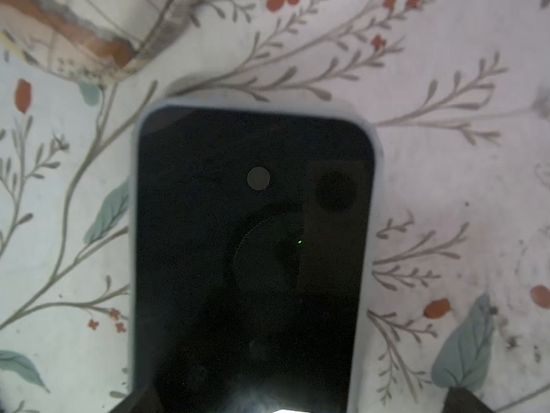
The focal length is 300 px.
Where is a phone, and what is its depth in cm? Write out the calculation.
Location: (254, 182)
Endpoints: (134, 302), (357, 316)
Span in the image = √((357 − 134)² + (316 − 302)²) = 223 px
Physical span ≈ 7.4 cm
Depth = focal length × physical span ÷ span in the image = 300 × 7.4 ÷ 223 = 10.0 cm
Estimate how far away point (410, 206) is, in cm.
9.3
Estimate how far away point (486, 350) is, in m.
0.10
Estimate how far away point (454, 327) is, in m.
0.10
